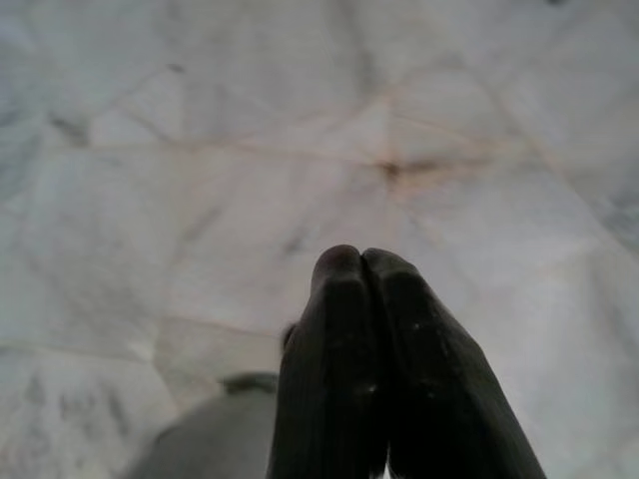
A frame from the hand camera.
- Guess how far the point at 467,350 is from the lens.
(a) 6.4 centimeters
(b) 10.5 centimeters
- a
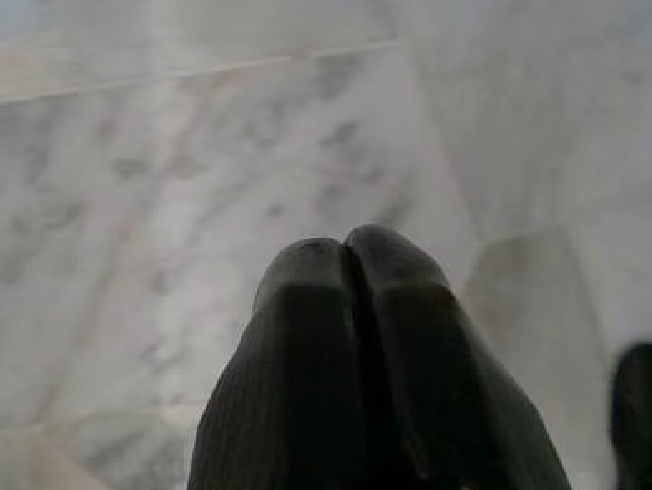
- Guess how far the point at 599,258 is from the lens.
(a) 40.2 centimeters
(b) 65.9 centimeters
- b
